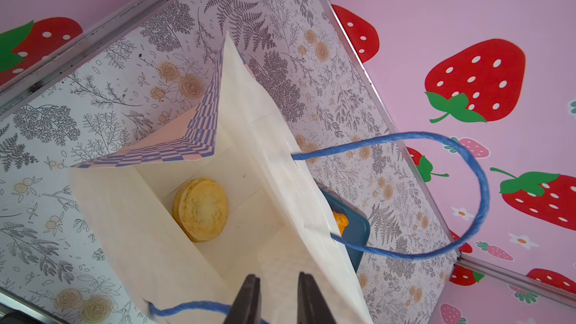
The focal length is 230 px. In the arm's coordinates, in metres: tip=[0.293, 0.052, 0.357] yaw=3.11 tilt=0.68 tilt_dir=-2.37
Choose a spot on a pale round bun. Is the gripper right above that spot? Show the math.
Pale round bun: pixel (200, 207)
Spot straight below the gripper: (189, 187)
Gap right in the picture ≈ 0.014 m
Gap up in the picture ≈ -0.029 m
Picture right, in the arm's axes = (cos(yaw), sin(yaw)) = (cos(3.11), sin(3.11)) = (-1.000, 0.032)
Picture up, in the arm's axes = (-sin(yaw), cos(yaw)) = (-0.032, -1.000)
Move = gap right · picture right + gap up · picture up = 0.014 · (-1.000, 0.032) + (-0.029) · (-0.032, -1.000) = (-0.013, 0.029) m
New position = tip + move = (0.293, 0.052) + (-0.013, 0.029) = (0.280, 0.081) m
Length of the move = √((-0.013)² + 0.029²) = 0.032 m
Lined up (within 0.02 m)? 0.032 ≥ 0.02, so no
